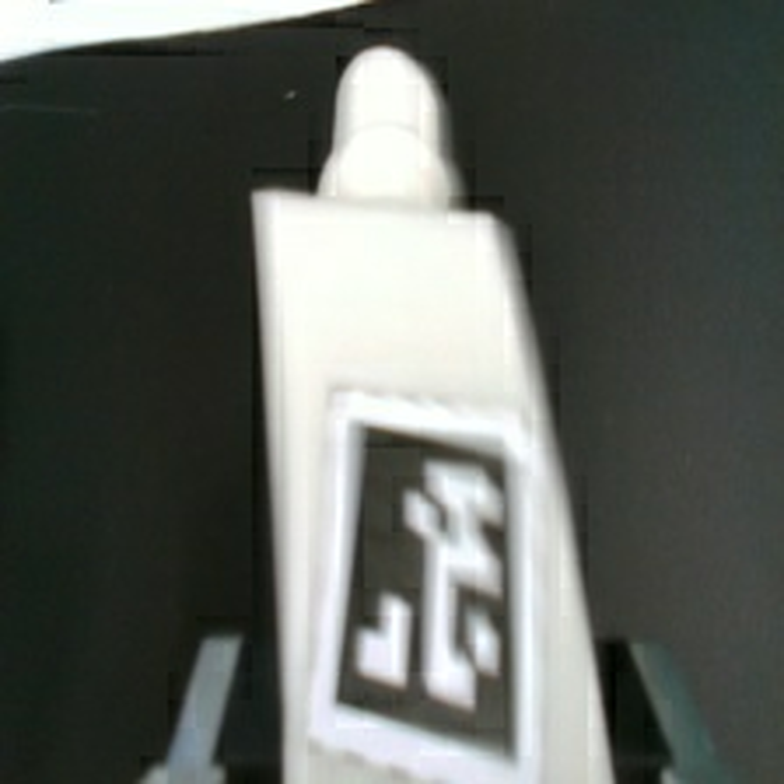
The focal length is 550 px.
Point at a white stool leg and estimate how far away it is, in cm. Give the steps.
Pixel: (404, 386)
Endpoints: (267, 428), (546, 413)
Apparent span = √((546 − 267)² + (428 − 413)²) = 279 px
True span ≈ 3.6 cm
Distance from the camera = focal length × true span / apparent span = 550 × 3.6 / 279 = 7.1 cm
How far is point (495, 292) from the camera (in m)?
0.076
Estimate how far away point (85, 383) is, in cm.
11.1
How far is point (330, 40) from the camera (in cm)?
14.2
